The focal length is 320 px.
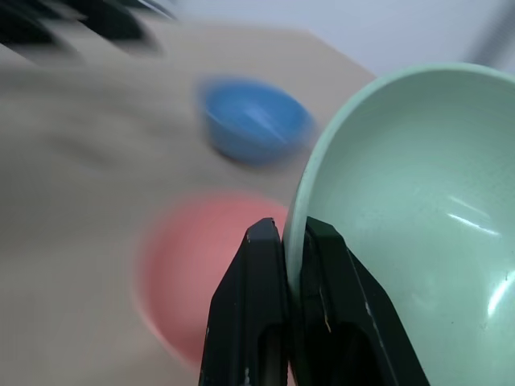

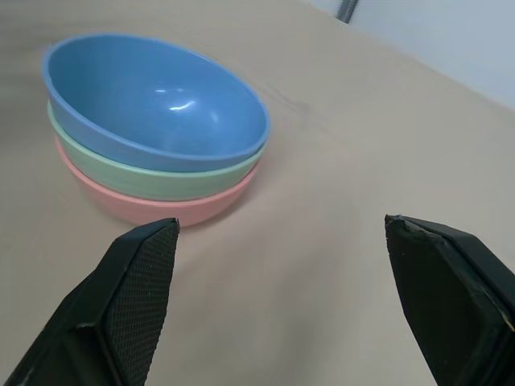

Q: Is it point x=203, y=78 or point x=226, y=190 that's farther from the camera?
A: point x=203, y=78
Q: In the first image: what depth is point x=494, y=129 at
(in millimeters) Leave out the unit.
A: 125
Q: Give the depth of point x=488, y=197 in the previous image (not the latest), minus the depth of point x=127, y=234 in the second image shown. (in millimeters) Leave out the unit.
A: 57
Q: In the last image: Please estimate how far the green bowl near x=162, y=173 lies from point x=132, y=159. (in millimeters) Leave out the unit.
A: 17
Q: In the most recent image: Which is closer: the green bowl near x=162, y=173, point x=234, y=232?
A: green bowl near x=162, y=173
